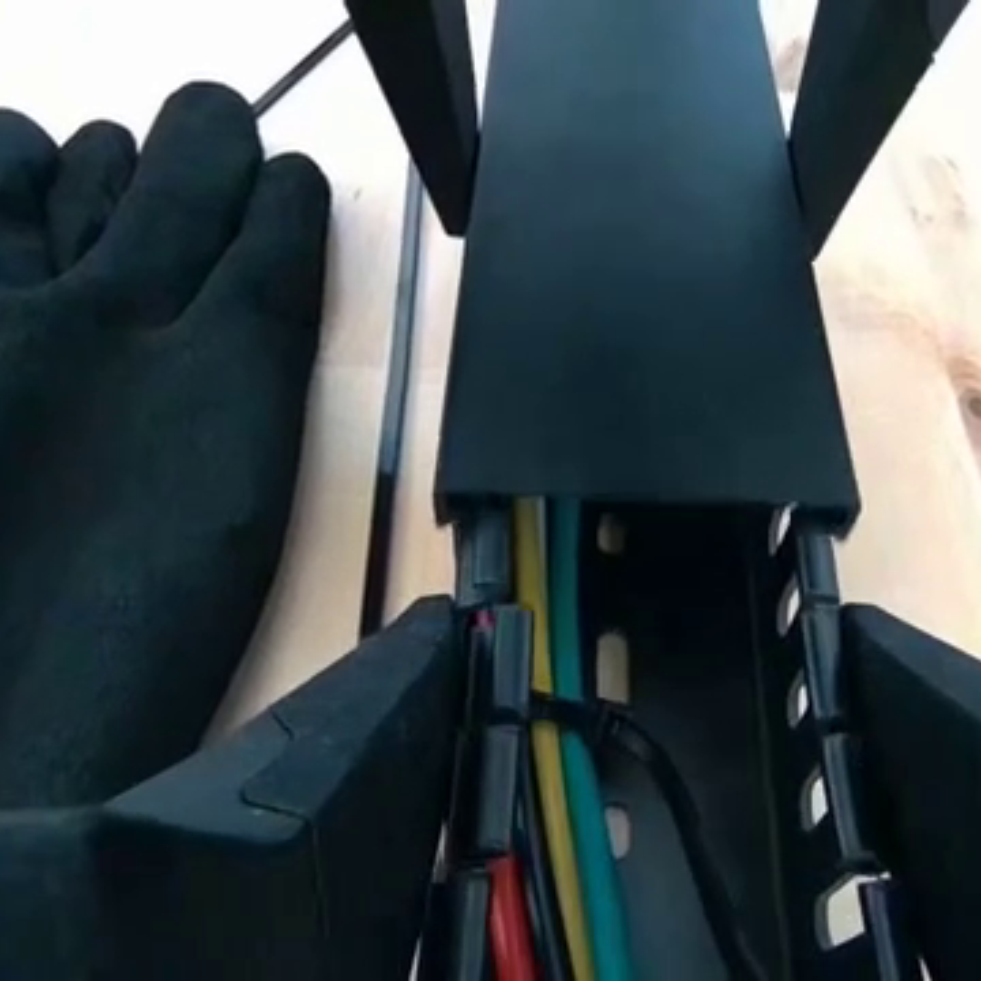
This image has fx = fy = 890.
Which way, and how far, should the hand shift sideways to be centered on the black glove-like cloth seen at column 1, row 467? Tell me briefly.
Close to 3.9 inches to the left.
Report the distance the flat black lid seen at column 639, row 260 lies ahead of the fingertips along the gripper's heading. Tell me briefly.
1.1 inches more.
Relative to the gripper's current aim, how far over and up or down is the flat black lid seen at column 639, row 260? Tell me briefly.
0.1 inches to the left and 1.8 inches up should do it.
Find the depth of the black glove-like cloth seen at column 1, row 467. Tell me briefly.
5.3 inches or so.
